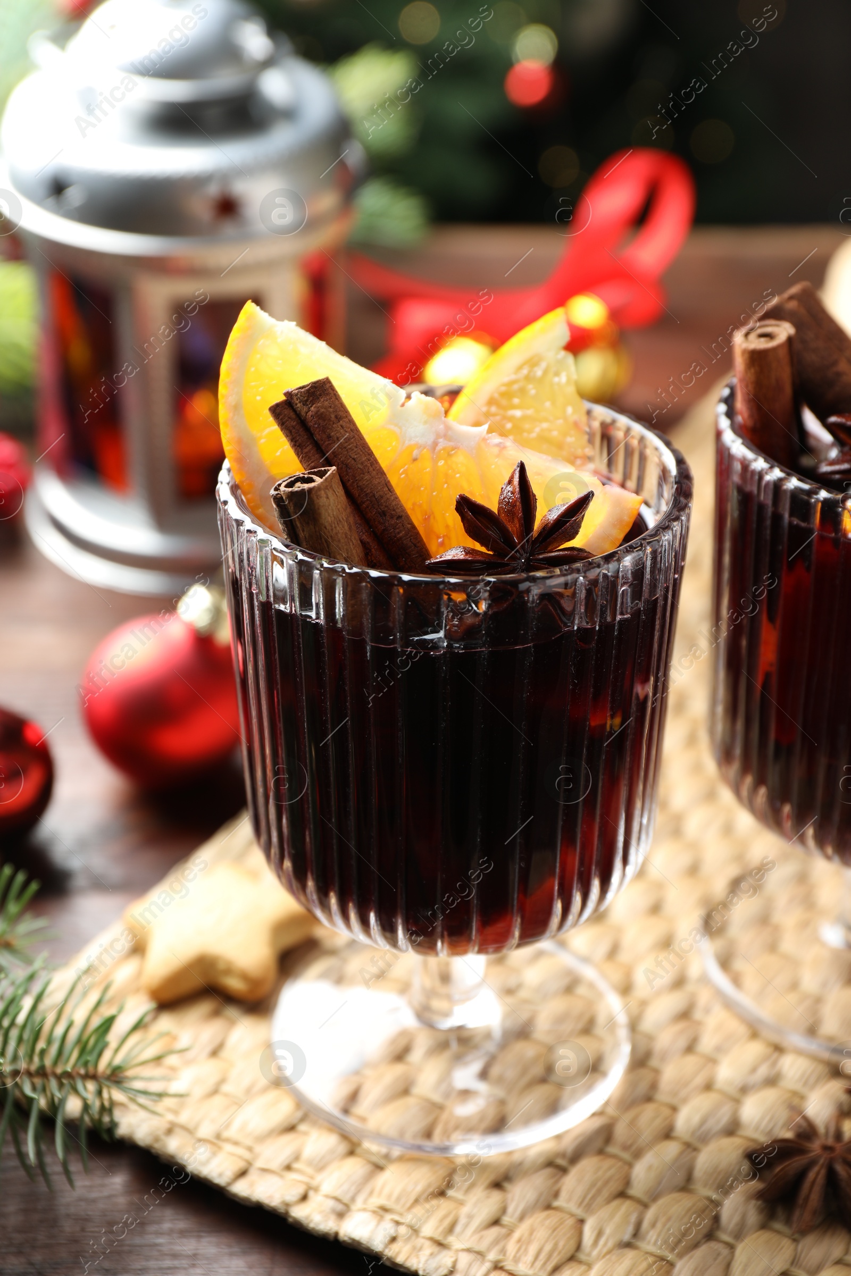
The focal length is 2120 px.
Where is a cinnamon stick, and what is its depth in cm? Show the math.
Pixel: (359, 471)
Edges: (308, 382), (423, 571)
Span in pixels = √((423 - 308)² + (571 - 382)²) = 221 px
True span ≈ 3.9 cm
Distance = focal length · true span / span in pixels = 2120 · 3.9 / 221 = 37.4 cm
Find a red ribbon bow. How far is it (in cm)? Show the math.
Pixel: (572, 269)
Edges: (378, 364), (694, 203)
Span in pixels = √((694 - 378)² + (364 - 203)²) = 355 px
True span ≈ 10.5 cm
Distance = focal length · true span / span in pixels = 2120 · 10.5 / 355 = 62.7 cm
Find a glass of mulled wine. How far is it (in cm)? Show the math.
Pixel: (458, 809)
Edges: (423, 1151), (591, 406)
Span in pixels = √((591 - 423)² + (1151 - 406)²) = 764 px
True span ≈ 14.2 cm
Distance = focal length · true span / span in pixels = 2120 · 14.2 / 764 = 39.4 cm
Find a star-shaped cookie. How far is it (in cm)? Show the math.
Pixel: (216, 934)
Edges: (144, 952), (308, 914)
Span in pixels = √((308 - 144)² + (952 - 914)²) = 168 px
True span ≈ 3.6 cm
Distance = focal length · true span / span in pixels = 2120 · 3.6 / 168 = 45.4 cm
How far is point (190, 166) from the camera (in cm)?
53.5
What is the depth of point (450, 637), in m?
0.367
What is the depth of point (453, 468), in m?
0.383
